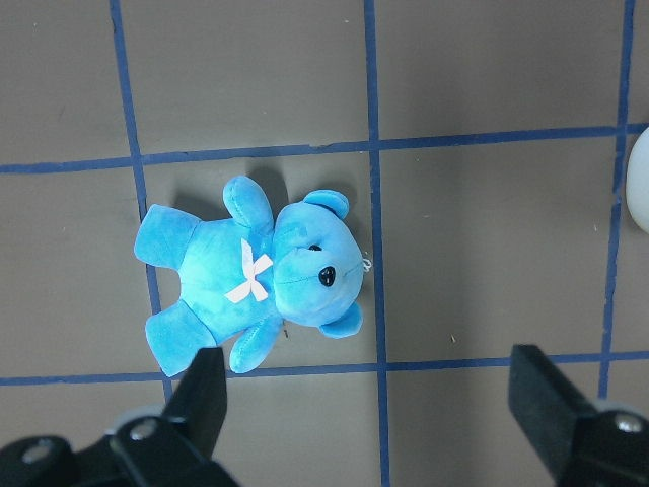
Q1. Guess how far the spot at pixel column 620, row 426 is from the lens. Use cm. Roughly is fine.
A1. 10 cm

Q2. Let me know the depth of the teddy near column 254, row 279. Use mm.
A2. 415 mm

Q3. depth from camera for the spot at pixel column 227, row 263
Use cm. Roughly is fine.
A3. 42 cm

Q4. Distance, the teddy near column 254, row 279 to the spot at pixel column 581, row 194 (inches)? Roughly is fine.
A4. 13 in

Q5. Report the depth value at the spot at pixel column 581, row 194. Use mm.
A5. 461 mm

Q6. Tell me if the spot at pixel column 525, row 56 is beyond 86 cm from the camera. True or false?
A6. false

